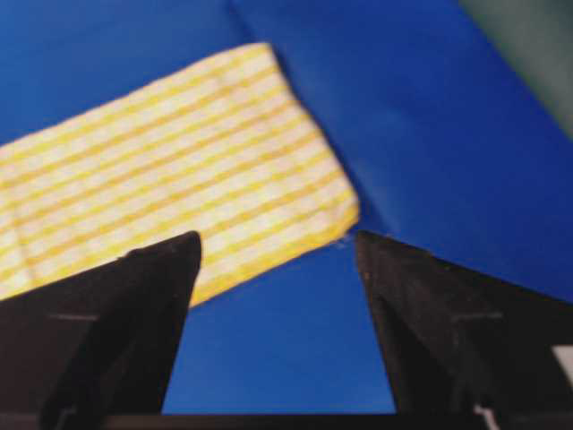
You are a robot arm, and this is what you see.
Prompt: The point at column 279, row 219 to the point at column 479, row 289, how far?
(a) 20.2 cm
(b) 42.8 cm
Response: a

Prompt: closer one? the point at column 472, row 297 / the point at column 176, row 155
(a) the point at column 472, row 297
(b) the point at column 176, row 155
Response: a

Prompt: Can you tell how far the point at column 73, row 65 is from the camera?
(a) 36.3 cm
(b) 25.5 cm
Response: a

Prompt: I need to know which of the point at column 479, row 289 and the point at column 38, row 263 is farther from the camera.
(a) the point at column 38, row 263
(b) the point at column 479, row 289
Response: a

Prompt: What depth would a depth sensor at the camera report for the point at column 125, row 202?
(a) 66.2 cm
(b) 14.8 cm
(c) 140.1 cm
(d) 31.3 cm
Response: d

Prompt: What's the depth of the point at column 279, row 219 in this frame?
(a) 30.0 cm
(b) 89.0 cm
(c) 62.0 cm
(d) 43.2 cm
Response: a

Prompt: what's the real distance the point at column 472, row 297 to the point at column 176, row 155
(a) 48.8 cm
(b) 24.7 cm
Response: b

